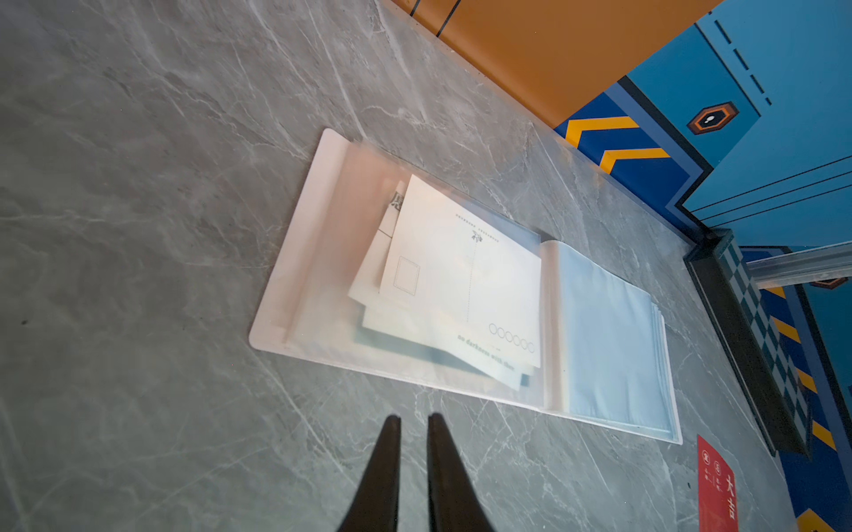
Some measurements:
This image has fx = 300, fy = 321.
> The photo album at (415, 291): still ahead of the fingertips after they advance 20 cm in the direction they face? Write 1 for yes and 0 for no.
0
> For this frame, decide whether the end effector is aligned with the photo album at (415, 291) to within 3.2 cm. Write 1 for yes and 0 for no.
1
